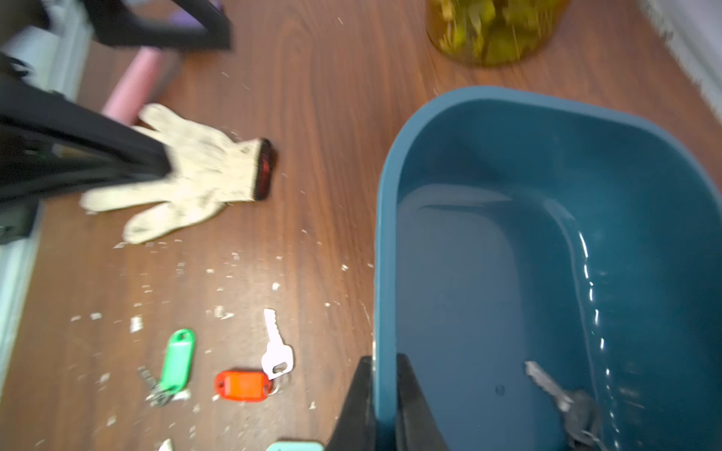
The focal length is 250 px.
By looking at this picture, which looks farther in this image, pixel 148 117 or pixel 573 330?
pixel 148 117

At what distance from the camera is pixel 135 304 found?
24.8 cm

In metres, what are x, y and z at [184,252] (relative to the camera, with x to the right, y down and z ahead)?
(-0.189, 0.026, 0.258)

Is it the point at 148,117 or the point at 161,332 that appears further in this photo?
the point at 148,117

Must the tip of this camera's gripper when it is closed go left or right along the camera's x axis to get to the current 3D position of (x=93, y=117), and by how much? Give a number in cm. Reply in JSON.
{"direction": "left", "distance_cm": 9.4}

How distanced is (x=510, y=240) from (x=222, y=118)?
32.9 centimetres

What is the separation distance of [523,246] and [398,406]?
0.479 ft

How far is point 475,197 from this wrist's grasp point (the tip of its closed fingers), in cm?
12.3

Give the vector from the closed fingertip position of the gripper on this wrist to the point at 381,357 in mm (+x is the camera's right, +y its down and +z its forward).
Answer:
(3, -17, -26)

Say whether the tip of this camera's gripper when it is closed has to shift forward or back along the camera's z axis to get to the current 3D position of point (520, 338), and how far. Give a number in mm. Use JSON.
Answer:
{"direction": "forward", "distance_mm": 66}

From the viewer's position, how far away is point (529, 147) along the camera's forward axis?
0.444 feet

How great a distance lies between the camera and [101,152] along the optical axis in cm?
9.3

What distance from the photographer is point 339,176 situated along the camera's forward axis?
26.2 cm

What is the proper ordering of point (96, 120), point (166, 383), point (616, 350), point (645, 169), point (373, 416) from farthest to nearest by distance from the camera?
point (166, 383), point (616, 350), point (645, 169), point (96, 120), point (373, 416)

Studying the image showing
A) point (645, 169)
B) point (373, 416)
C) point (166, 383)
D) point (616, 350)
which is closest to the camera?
point (373, 416)

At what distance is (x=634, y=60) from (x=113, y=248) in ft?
1.89

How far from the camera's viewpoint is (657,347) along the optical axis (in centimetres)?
14.0

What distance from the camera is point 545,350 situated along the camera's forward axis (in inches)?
6.43

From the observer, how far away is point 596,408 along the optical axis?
0.16 metres

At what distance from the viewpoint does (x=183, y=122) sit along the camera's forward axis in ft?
0.99

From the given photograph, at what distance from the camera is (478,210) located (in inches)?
6.68

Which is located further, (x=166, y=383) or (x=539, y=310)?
(x=166, y=383)

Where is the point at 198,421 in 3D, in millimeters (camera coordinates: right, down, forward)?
(-142, 151, 210)

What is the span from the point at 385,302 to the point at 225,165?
10.54 inches

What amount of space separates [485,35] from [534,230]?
19.0 centimetres

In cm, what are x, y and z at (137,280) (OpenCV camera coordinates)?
(-23.5, 5.2, 25.5)

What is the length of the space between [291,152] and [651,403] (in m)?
0.33
